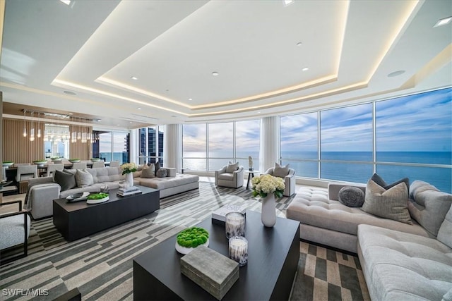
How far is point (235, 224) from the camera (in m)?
1.530
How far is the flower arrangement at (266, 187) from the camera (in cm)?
179.3
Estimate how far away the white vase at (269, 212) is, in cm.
183.9
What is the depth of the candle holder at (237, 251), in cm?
122.4
